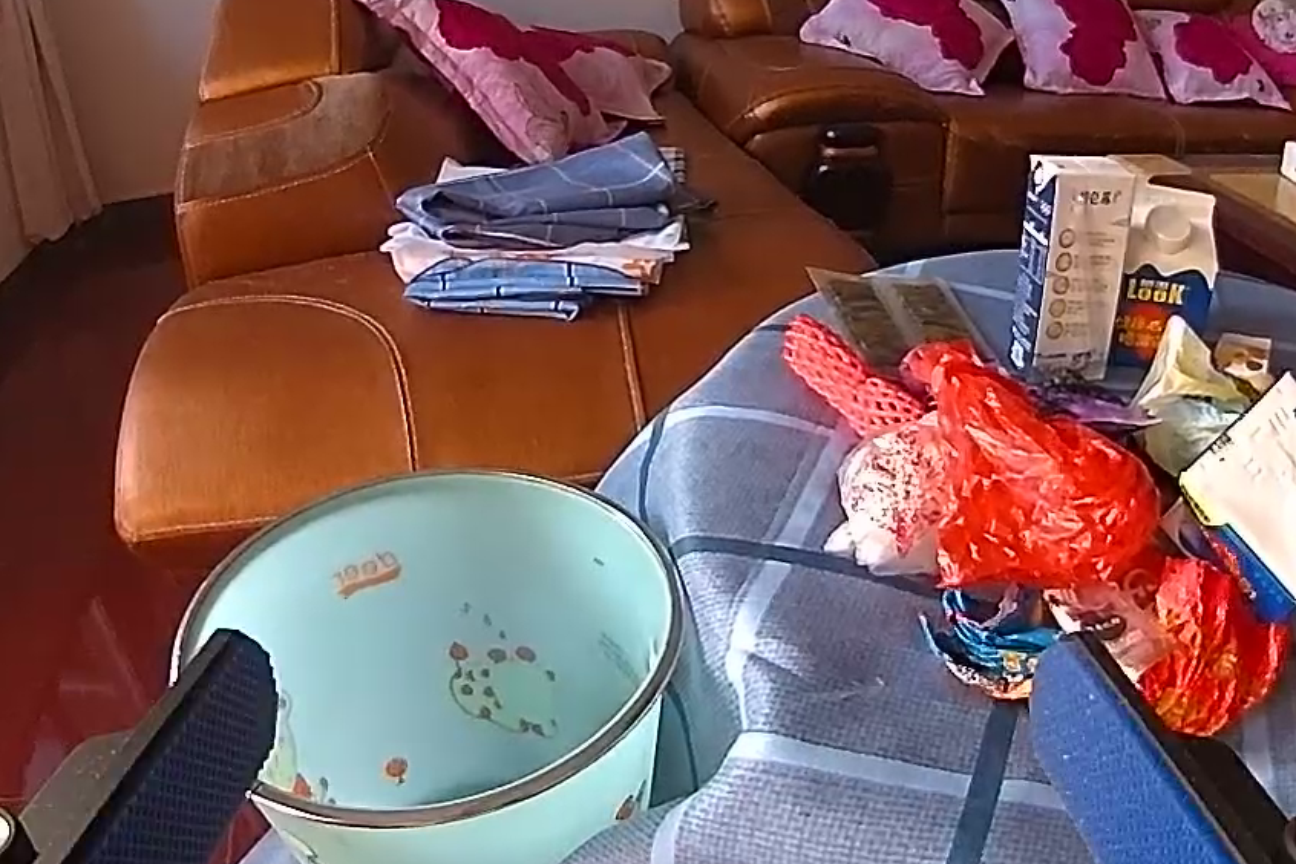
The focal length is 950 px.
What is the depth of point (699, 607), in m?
0.38
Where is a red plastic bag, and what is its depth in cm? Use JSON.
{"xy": [1053, 507], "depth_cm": 32.3}
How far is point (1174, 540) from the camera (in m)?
0.32
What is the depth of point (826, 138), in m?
2.01
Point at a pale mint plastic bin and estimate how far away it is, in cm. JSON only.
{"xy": [475, 639], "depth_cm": 51.9}
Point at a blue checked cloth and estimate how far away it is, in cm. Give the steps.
Location: (612, 189)
Edge pixels: (431, 234), (674, 174)
Size in the image = sqrt((674 - 431)**2 + (234 - 174)**2) = 250 px
True size ~ 34.2 cm
Distance from the camera = focal length * true size / size in the image = 950 * 34.2 / 250 = 130.0 cm
